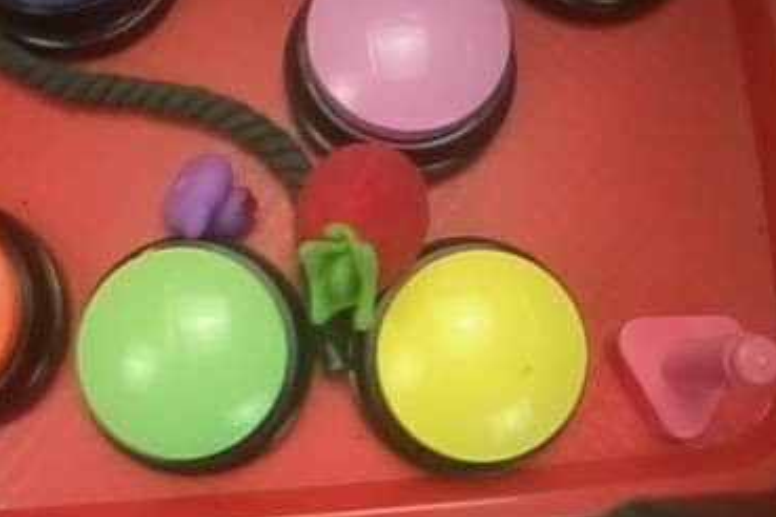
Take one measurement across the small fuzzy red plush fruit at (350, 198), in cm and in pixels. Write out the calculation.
True size ≈ 4.3 cm
Opposite edges: (309, 175), (424, 241)
Size in the image = √((424 − 309)² + (241 − 175)²) = 133 px
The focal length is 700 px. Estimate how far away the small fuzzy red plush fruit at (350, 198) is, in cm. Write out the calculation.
Distance from the camera = focal length × true size ÷ size in the image = 700 × 4.3 ÷ 133 = 22.6 cm
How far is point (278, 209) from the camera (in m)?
0.261
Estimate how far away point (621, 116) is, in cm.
27.0
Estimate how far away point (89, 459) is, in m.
0.259
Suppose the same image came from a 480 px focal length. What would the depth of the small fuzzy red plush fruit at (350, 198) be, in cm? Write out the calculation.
Distance from the camera = focal length × true size ÷ size in the image = 480 × 4.3 ÷ 133 = 15.5 cm
